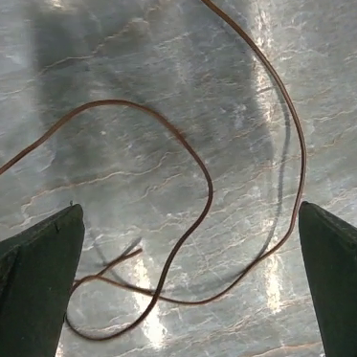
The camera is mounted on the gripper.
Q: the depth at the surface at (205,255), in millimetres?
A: Looks like 191 millimetres.
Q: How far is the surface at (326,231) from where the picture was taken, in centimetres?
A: The depth is 11.7 centimetres.
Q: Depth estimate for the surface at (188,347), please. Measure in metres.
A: I'd say 0.227 metres.
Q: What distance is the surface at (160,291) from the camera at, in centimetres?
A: It's 20.2 centimetres away.
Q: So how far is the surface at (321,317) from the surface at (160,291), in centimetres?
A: approx 9.8 centimetres
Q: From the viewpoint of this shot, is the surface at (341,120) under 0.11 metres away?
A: No.
